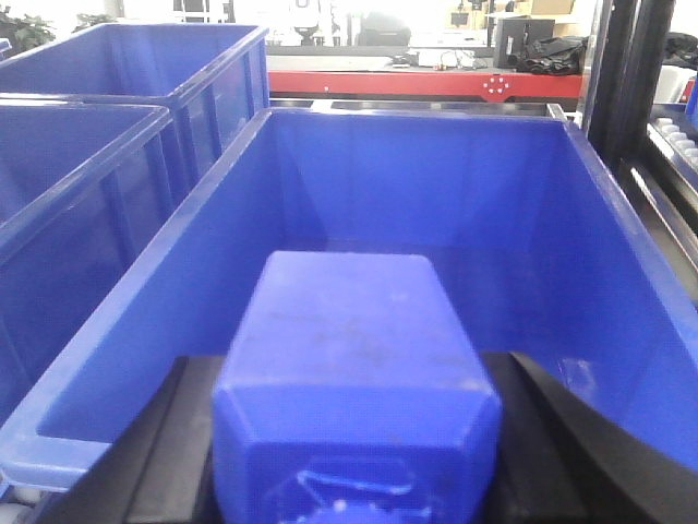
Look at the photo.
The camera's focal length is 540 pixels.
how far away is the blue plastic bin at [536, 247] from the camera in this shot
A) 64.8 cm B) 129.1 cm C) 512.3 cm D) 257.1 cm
A
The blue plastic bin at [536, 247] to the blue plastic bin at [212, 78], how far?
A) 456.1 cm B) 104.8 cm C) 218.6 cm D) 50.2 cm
D
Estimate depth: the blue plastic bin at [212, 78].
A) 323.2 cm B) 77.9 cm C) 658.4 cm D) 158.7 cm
B
